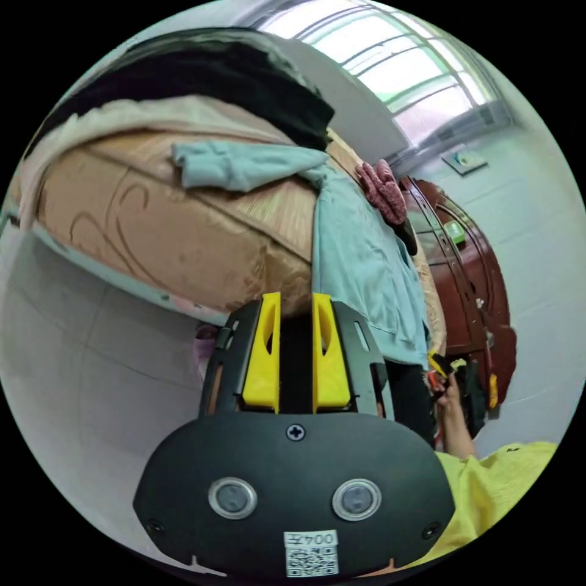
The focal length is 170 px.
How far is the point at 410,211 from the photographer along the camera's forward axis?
149.2cm

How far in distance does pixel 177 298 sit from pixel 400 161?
3.311 metres

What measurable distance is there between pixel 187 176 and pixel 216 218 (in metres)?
0.080

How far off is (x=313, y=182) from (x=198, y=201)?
37.1cm

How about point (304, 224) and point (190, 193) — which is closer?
point (190, 193)

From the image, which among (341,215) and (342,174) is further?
(342,174)

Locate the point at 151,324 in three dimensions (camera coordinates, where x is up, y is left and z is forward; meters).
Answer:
(-0.122, 0.666, 0.629)

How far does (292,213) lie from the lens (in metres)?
0.334

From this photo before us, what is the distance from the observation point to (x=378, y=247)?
61.0 cm

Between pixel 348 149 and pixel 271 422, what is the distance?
6.644ft

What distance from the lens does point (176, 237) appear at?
0.215 meters

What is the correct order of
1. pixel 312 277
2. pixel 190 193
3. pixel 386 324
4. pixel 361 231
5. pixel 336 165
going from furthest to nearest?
pixel 336 165 > pixel 361 231 > pixel 386 324 > pixel 312 277 > pixel 190 193

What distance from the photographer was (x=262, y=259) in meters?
0.274

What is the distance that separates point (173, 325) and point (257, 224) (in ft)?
2.351

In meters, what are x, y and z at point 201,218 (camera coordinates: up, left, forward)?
(0.118, 0.138, 0.215)

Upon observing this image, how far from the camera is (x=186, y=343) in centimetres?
69.7

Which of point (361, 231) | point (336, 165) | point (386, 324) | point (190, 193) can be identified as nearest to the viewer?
point (190, 193)

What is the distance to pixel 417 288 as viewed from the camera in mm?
778

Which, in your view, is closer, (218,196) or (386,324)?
(218,196)

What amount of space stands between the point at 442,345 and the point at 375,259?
815 mm

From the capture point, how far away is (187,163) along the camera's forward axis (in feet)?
0.576

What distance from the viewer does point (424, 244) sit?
1.245 m

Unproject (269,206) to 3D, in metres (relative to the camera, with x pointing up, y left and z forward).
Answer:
(0.172, 0.048, 0.295)
